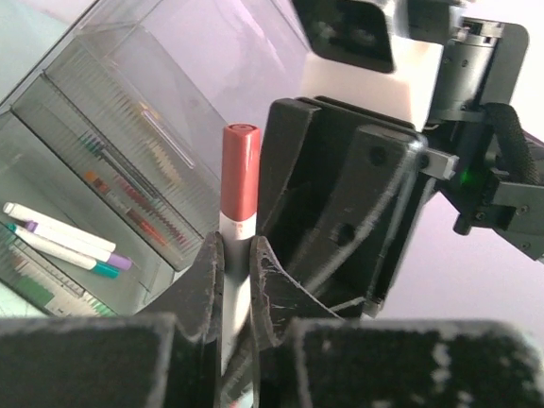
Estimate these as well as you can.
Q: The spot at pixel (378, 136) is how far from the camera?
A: 156 mm
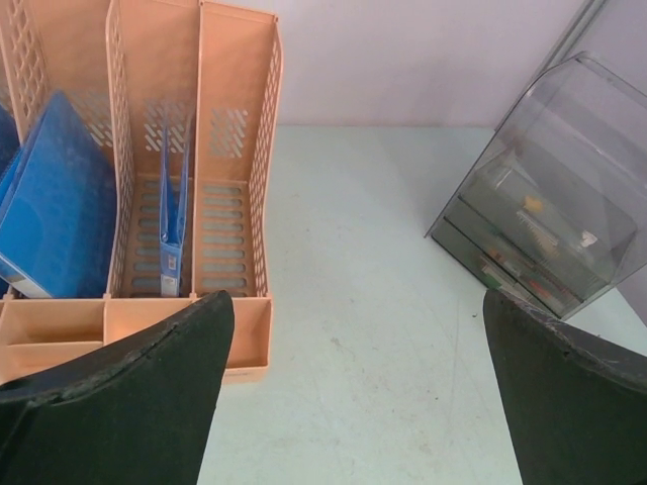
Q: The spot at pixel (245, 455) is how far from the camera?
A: 470 mm
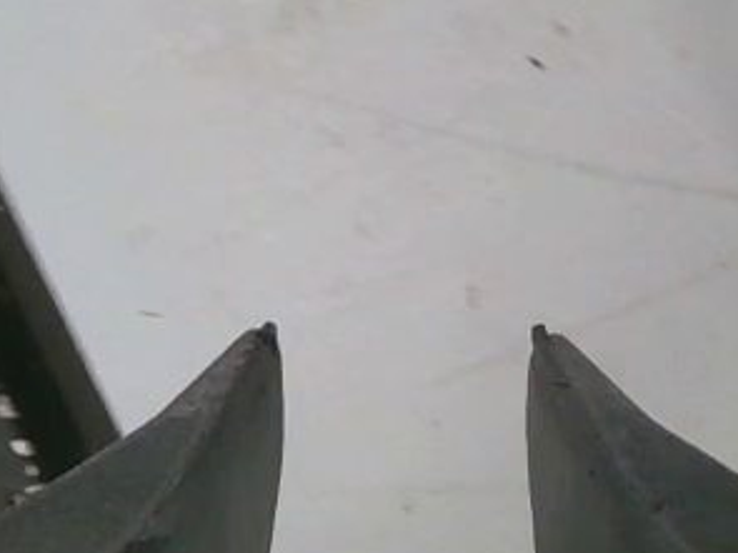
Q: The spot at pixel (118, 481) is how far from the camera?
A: 94 mm
